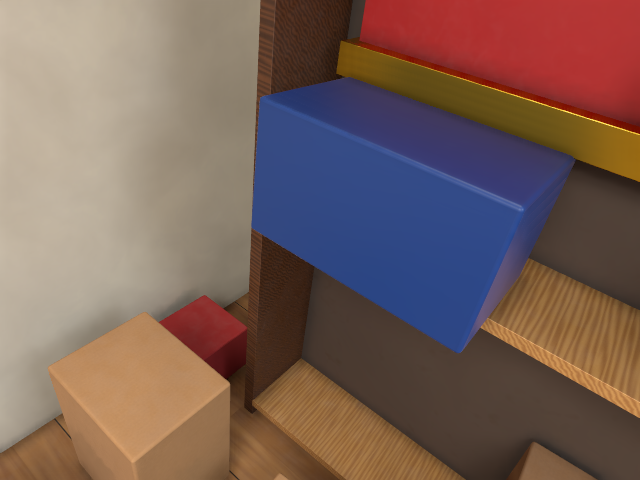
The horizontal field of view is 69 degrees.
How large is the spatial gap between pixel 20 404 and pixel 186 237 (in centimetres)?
69.2

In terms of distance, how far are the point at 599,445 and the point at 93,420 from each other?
1.17 metres

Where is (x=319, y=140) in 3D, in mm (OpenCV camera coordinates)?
(-1, -163, 769)

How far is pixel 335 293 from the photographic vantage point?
1.47 metres

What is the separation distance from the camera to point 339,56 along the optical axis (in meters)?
1.00

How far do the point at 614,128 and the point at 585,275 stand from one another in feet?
1.12

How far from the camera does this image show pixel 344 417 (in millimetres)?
1554

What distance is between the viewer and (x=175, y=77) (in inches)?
51.01

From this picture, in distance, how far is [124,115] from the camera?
4.021 feet

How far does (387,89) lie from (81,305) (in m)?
1.08

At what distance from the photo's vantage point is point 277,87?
96.7cm

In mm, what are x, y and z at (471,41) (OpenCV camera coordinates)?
(276, -362, 854)

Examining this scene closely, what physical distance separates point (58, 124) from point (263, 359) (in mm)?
874

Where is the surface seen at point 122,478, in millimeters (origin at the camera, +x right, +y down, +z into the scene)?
(-468, 566, 1110)

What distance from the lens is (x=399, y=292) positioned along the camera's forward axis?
0.78 m

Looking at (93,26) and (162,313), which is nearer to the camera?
(93,26)

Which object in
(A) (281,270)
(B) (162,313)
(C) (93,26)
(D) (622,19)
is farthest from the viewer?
(B) (162,313)

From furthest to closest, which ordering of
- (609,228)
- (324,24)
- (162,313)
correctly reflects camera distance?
(162,313) > (324,24) > (609,228)

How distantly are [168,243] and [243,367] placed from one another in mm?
555

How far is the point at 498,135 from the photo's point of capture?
32.33 inches

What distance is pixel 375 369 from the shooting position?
149.2cm

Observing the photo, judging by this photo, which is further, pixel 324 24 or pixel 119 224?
pixel 119 224
